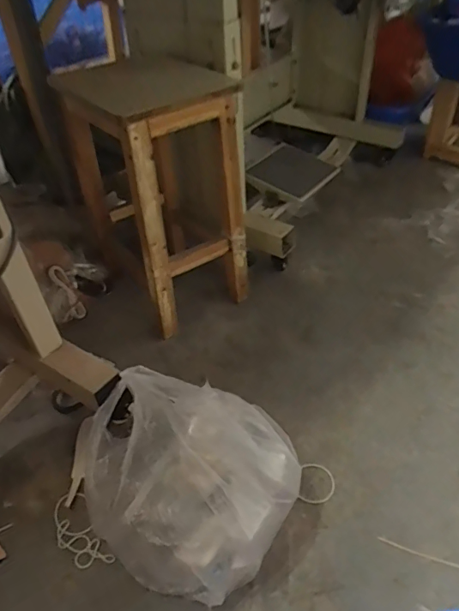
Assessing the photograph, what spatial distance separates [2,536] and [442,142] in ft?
5.08

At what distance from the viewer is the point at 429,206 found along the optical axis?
1.36 metres

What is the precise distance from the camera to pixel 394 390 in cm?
91.6

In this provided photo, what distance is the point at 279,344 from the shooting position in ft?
3.38

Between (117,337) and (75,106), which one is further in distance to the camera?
(117,337)

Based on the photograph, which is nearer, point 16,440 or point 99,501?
point 99,501

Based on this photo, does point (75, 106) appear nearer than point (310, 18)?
Yes

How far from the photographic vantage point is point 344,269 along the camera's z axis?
118.5 cm

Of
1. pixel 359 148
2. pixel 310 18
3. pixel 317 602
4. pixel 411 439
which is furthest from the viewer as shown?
pixel 359 148

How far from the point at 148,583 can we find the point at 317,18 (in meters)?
1.42

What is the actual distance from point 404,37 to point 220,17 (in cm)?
83.8

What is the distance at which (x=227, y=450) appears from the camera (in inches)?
28.10

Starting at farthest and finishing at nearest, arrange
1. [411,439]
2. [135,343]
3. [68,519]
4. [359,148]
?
[359,148], [135,343], [411,439], [68,519]

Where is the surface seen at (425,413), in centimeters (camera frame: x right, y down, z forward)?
(35.3, 19.5, 87.0)

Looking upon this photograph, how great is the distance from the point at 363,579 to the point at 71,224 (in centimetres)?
94.0

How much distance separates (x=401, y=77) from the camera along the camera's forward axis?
153.7 centimetres

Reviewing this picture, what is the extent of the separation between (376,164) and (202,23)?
2.813 feet

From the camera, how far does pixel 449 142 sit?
154.4cm

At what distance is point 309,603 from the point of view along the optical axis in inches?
26.14

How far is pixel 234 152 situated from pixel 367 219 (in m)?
0.57

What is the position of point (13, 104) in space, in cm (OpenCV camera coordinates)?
(-48.4, -44.9, 108.3)

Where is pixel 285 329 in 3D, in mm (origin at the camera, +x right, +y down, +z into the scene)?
(122, 52, 1054)

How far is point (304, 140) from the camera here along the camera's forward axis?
1584 mm
